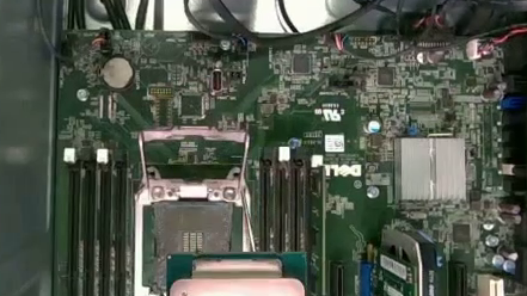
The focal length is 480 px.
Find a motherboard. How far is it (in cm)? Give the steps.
Pixel: (356, 159)
Opposite edges: (56, 191), (515, 210)
Size in pixels = √((515 − 56)² + (210 − 191)²) = 459 px
True size ≈ 30.6 cm
Depth = focal length × true size / size in pixels = 480 × 30.6 / 459 = 32.0 cm
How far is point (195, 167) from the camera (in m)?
0.315
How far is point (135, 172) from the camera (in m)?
0.313
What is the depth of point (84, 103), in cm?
31.5
